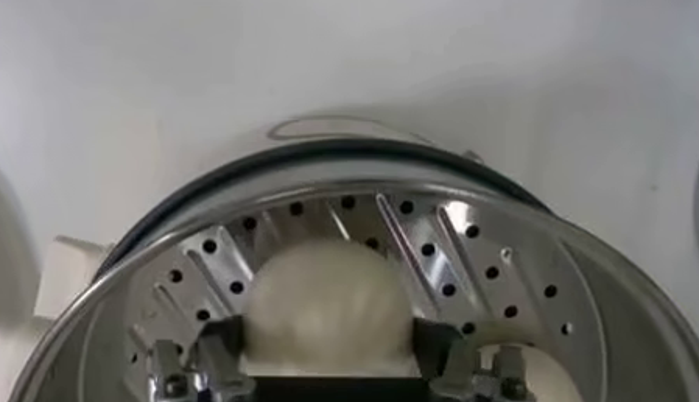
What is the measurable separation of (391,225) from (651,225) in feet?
0.97

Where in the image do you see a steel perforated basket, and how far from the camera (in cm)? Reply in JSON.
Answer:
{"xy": [453, 256], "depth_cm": 25.8}

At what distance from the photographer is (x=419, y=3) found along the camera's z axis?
36.4 cm

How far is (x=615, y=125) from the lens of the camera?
1.351ft

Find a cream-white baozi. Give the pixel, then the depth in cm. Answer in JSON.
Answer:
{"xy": [326, 301], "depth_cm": 21.4}

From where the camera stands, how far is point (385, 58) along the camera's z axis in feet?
1.22

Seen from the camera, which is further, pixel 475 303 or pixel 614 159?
pixel 614 159

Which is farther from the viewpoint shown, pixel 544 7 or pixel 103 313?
pixel 544 7

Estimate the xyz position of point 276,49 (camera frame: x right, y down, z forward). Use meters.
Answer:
(-0.052, -0.107, 0.358)

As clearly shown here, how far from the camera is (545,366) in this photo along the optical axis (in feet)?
0.85

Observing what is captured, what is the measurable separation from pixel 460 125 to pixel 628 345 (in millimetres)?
192

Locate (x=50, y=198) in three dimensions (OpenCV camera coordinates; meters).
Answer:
(-0.224, -0.002, 0.361)

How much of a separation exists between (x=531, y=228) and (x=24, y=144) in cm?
34.0

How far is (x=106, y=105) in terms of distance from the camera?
0.35 m

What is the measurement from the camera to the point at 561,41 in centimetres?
38.7

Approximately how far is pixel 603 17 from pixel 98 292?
0.38 meters

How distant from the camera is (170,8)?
339 mm

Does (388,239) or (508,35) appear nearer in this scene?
(388,239)

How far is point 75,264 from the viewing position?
0.24m
